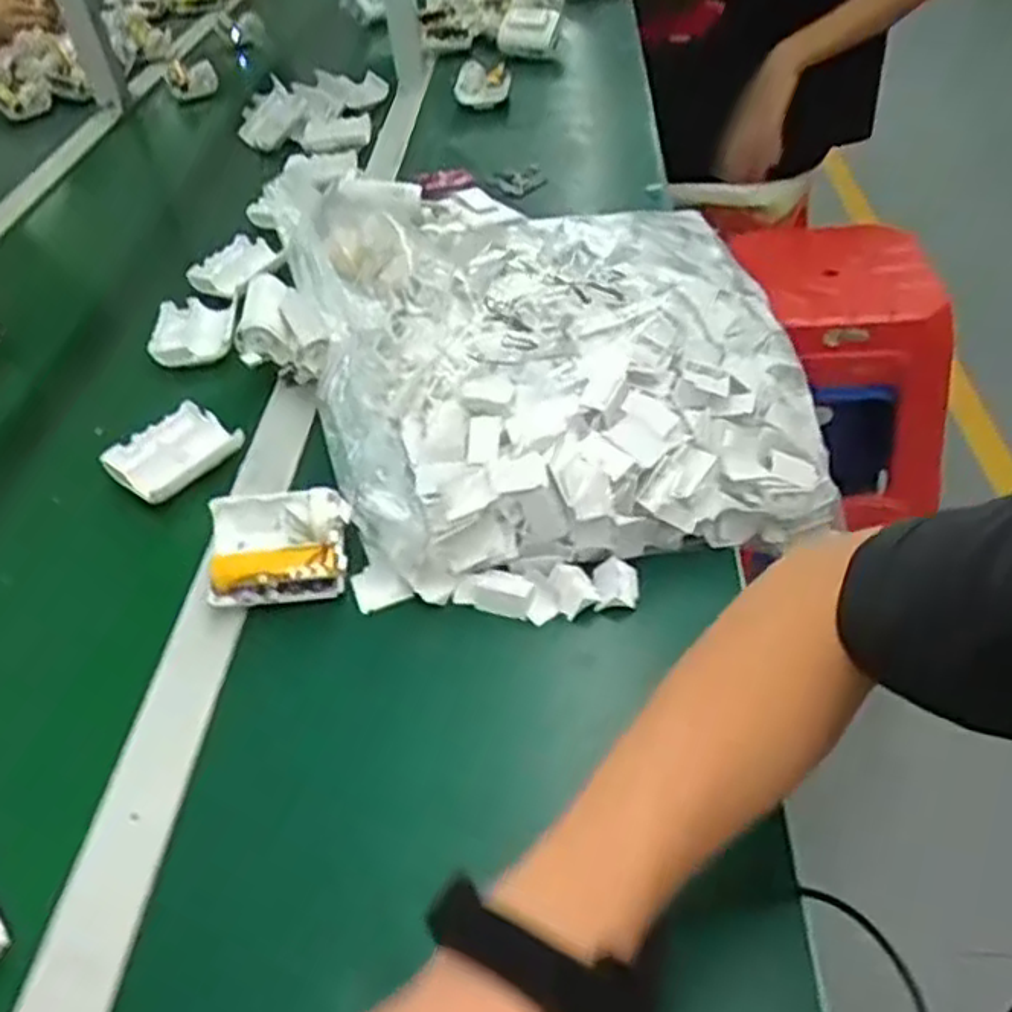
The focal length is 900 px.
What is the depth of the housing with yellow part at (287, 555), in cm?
55.1
